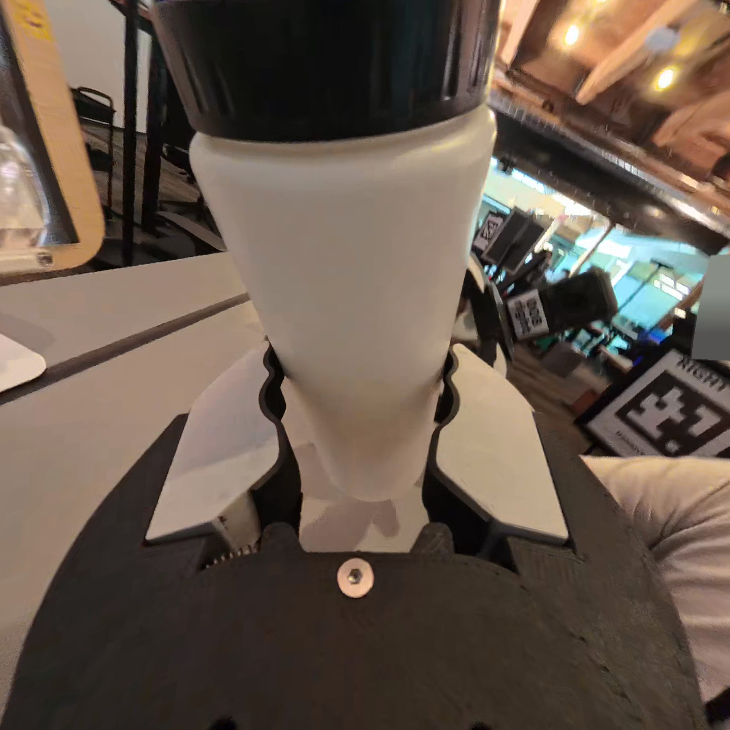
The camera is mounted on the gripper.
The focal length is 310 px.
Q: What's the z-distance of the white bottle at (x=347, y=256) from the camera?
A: Approximately 6.4 cm.
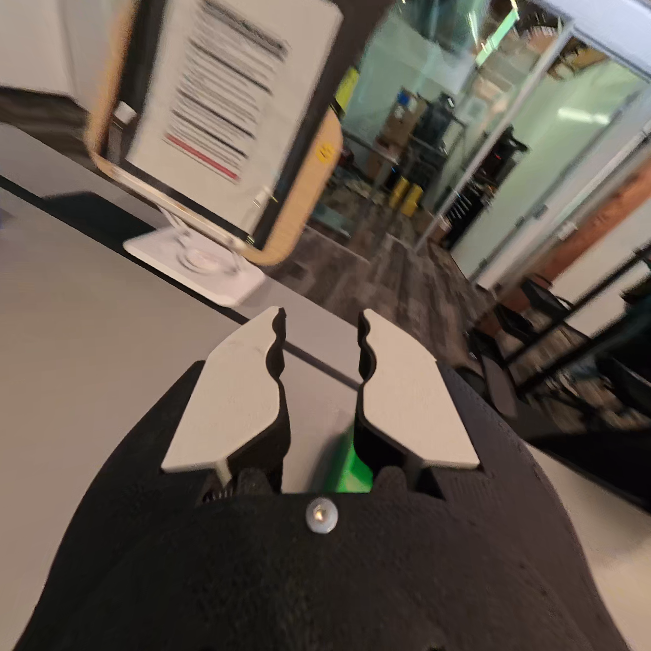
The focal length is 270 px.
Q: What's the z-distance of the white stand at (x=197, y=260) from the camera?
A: Approximately 54.2 cm.
